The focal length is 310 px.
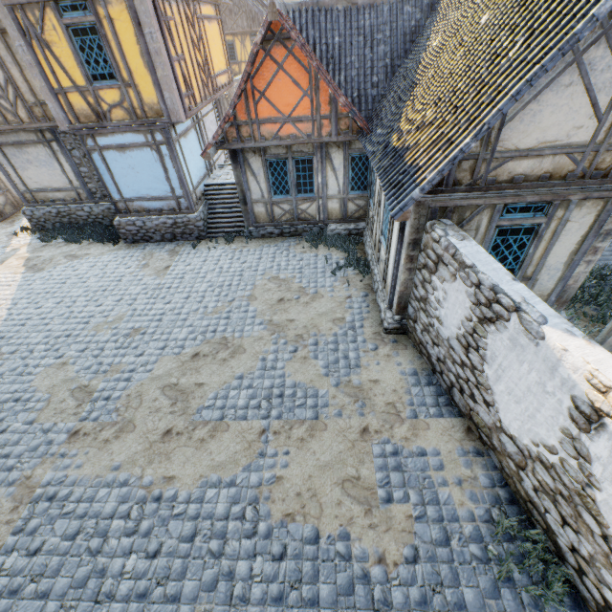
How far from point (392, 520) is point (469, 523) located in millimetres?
1182

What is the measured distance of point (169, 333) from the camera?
8.41m

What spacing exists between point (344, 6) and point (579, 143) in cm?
797

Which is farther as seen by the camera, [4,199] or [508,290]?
[4,199]

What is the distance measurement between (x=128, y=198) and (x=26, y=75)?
14.2 feet

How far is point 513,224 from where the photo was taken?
5.94 metres

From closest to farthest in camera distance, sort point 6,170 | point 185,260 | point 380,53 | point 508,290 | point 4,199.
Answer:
1. point 508,290
2. point 380,53
3. point 185,260
4. point 6,170
5. point 4,199

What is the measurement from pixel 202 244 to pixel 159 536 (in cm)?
937

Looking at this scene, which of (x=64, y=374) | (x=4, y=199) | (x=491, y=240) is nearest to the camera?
(x=491, y=240)

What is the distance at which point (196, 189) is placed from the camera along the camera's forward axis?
11844 mm

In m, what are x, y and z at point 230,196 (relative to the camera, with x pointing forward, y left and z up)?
(12.38, 3.04, 4.43)

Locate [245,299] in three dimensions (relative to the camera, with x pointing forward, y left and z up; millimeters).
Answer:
(9227, 1831, 187)

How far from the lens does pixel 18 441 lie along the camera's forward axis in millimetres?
6383

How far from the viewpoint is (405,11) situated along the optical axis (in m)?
8.88

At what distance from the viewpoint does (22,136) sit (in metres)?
11.4

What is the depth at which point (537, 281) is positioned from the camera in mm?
6895

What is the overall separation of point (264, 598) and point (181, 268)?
30.3ft

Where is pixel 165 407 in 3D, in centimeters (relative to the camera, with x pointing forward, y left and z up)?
(671, 307, -223)

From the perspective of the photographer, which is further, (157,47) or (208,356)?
(157,47)

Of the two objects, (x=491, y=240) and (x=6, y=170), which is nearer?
(x=491, y=240)

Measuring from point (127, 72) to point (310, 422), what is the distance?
10.8 meters

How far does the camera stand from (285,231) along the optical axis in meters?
11.7

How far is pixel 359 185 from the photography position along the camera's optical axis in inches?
416
